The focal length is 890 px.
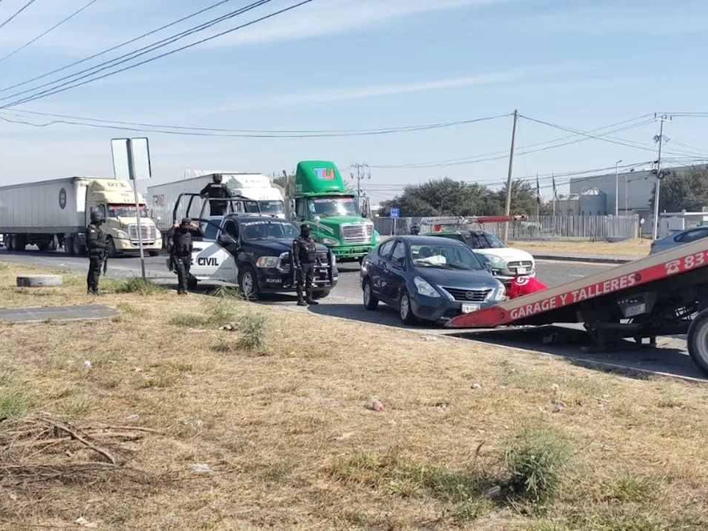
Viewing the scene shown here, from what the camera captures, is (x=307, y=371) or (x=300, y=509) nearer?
(x=300, y=509)

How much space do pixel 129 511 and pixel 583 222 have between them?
200ft

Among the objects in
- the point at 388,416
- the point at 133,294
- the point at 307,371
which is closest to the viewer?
the point at 388,416

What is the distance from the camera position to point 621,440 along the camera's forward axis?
634 cm

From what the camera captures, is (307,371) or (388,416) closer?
(388,416)

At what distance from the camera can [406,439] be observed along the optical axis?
251 inches

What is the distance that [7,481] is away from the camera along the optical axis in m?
5.43

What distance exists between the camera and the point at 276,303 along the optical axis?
1829 centimetres

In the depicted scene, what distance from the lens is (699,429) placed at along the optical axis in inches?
265

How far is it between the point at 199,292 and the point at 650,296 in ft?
39.0

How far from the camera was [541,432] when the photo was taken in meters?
5.35

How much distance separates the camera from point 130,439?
21.0 ft

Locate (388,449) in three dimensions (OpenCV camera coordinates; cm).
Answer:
(24, 125, 604)

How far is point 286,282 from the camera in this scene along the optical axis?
18296 millimetres

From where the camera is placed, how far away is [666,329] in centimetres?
1109

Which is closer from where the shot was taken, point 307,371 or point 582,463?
point 582,463

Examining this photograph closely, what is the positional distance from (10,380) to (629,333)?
24.1 feet

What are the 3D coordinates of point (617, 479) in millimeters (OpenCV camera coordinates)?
(1576, 1280, 5310)

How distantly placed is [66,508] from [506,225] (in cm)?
4757

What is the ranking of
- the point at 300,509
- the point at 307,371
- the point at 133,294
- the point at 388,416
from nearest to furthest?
the point at 300,509, the point at 388,416, the point at 307,371, the point at 133,294

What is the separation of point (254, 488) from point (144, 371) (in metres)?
4.14

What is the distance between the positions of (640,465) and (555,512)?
114 cm

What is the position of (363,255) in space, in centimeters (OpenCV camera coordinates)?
(30, -31, 2927)
